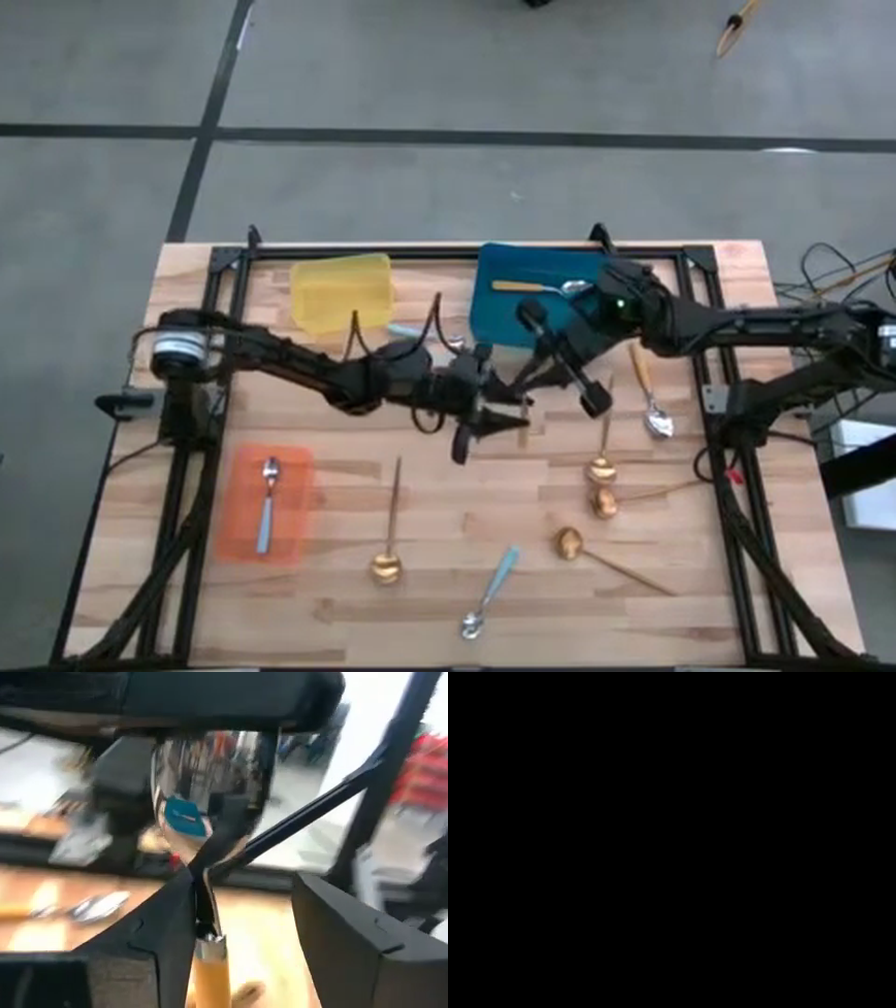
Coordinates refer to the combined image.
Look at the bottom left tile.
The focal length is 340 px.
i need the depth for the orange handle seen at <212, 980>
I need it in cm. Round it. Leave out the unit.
10
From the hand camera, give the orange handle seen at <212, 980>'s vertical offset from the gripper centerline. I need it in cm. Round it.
down by 2
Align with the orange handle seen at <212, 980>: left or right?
left
